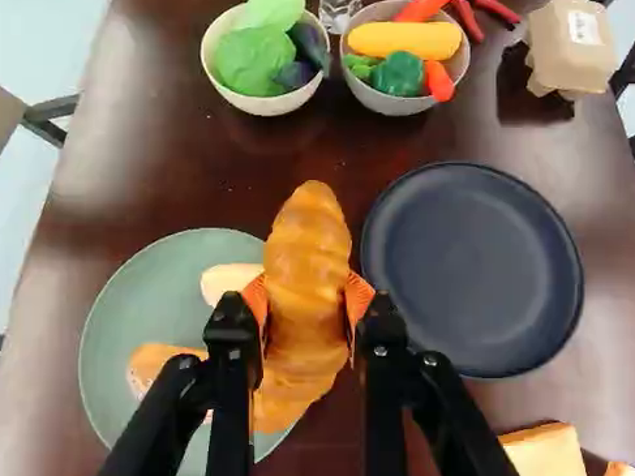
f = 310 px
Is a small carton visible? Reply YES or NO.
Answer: YES.
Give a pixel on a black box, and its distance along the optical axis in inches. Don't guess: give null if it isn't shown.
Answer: null
